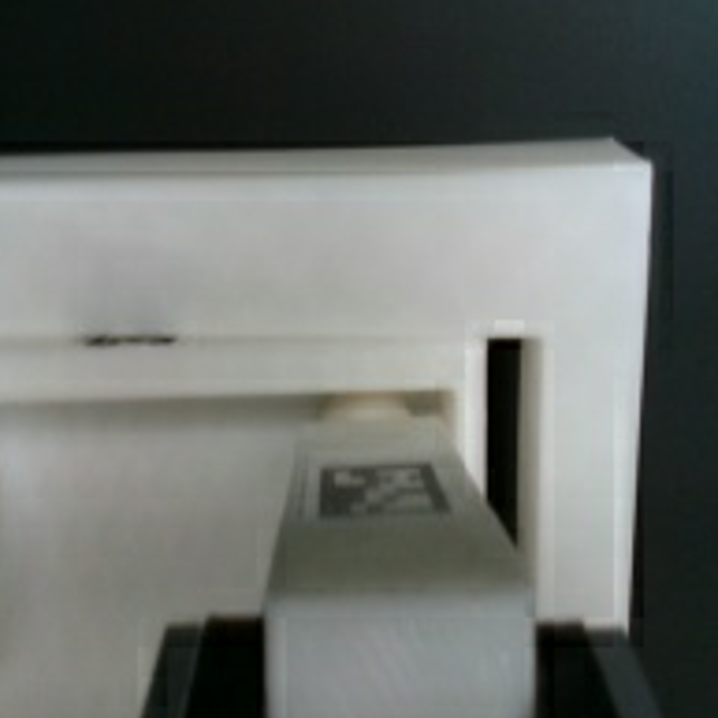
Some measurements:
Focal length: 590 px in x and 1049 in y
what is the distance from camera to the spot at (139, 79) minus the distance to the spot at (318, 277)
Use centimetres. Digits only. 2.2
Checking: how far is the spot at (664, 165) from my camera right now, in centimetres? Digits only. 14.1
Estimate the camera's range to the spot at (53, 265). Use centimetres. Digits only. 13.3
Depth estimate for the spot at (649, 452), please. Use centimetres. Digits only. 15.3
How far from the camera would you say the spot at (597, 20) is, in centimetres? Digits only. 13.8
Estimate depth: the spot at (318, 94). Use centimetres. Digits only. 14.7
